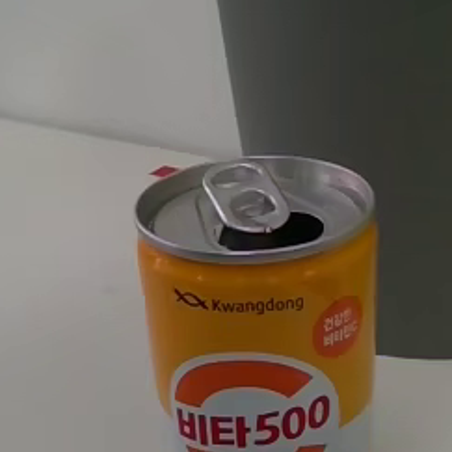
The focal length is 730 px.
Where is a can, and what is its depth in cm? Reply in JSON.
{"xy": [261, 307], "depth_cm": 13.9}
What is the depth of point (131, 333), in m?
0.355
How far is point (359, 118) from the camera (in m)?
0.279
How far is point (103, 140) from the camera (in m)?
0.642
